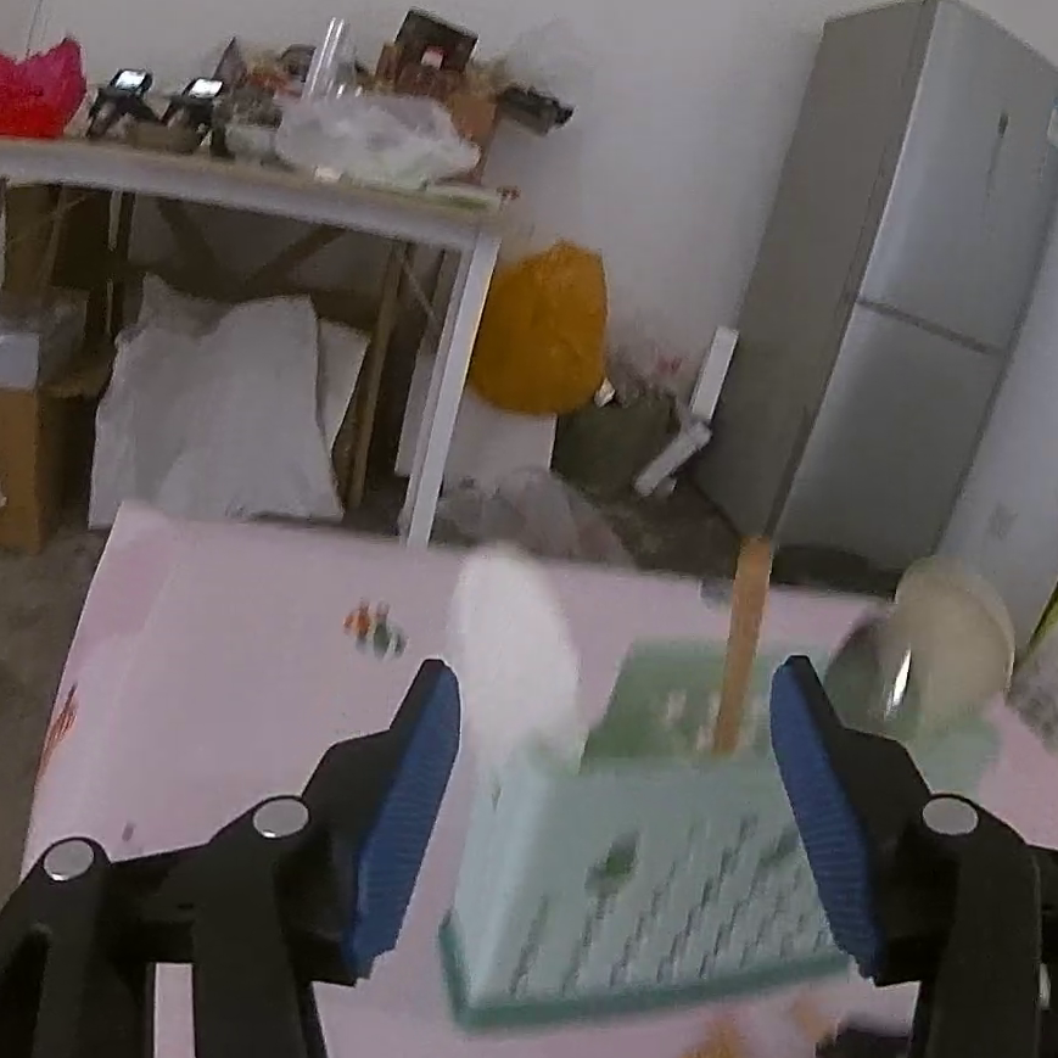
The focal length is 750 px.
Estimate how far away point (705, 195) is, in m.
2.15
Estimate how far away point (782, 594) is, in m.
0.66
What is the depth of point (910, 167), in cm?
166.5
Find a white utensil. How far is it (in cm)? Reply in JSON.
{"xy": [518, 655], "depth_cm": 18.4}
